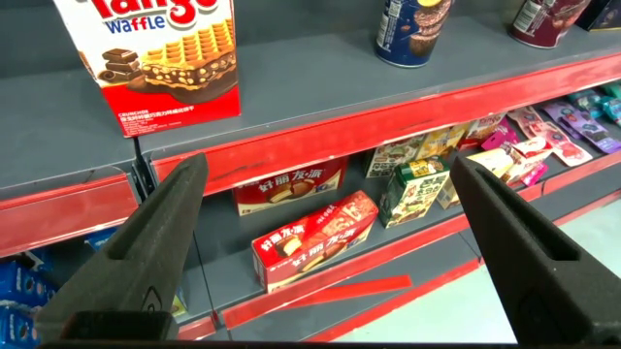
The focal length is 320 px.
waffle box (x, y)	(x=159, y=58)
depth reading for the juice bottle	Not in frame.
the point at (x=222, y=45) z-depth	20.3 centimeters.
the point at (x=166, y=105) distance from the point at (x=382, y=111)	17.8 centimeters.
